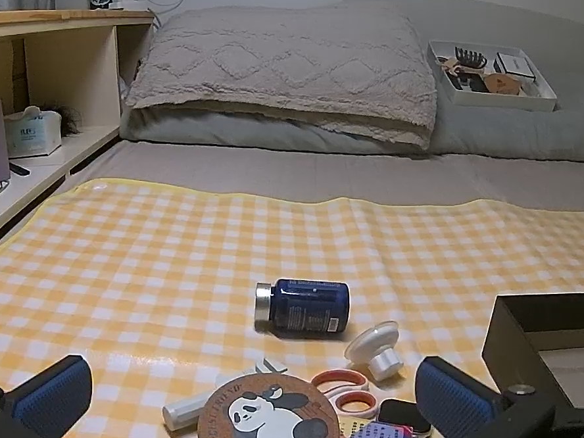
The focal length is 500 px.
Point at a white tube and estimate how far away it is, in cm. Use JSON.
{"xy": [189, 409], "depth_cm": 34.0}
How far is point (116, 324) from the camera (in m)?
0.46
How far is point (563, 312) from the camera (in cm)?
42.8
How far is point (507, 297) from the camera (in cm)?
42.5
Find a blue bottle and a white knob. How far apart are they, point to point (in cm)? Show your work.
Blue bottle: pixel (302, 307), depth ≈ 47.1 cm
White knob: pixel (377, 352), depth ≈ 41.4 cm
Difference in the image plane ≈ 6.9 cm
Depth difference = 47.1 − 41.4 = 5.7 cm
Straight-line distance = √(difference in the image plane² + depth difference²) = √(6.9² + 5.7²) = 8.9 cm
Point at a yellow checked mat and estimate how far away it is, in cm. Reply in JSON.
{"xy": [189, 253], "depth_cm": 62.4}
